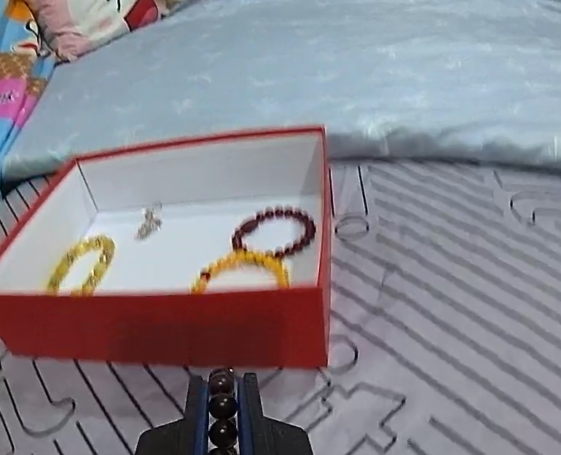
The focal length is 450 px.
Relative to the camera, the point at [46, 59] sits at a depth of 0.81 m.
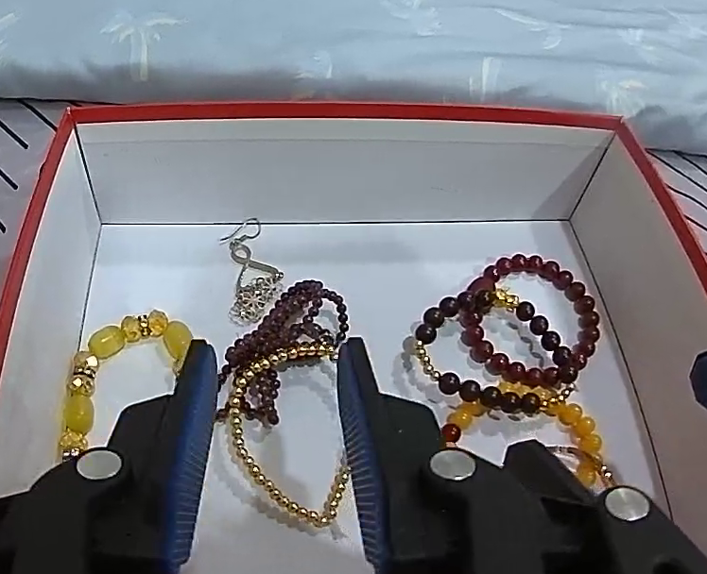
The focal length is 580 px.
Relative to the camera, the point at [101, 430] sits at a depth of 0.18 m.
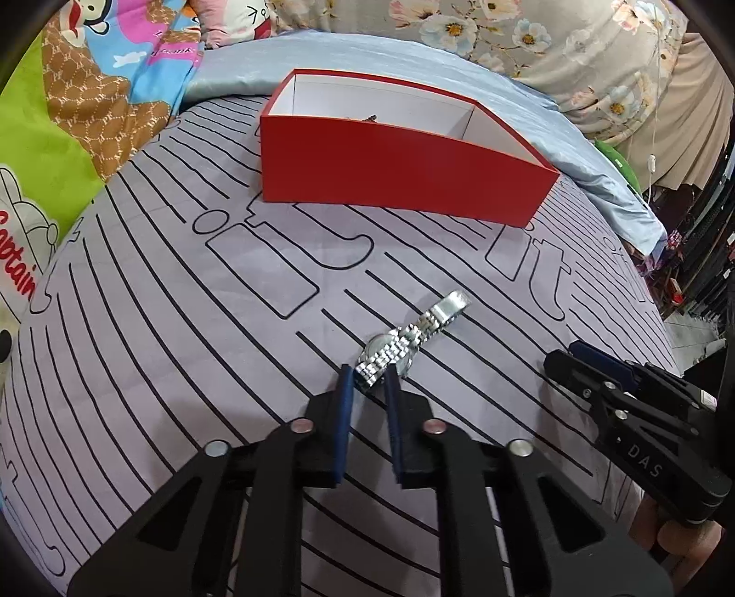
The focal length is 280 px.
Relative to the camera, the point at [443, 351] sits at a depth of 0.15 m.
